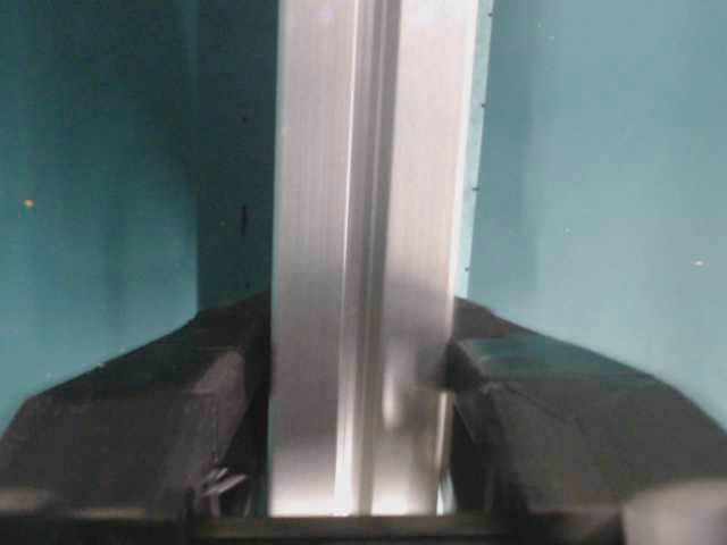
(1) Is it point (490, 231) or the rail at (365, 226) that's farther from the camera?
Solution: Point (490, 231)
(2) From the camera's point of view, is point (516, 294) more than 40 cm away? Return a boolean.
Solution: False
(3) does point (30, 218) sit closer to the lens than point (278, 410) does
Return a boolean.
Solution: False
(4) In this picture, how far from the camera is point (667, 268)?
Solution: 18.2 cm
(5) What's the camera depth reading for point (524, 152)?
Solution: 17.5 cm
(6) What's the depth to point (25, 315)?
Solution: 18.2 cm
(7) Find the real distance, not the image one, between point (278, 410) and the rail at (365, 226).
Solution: 3.3 cm
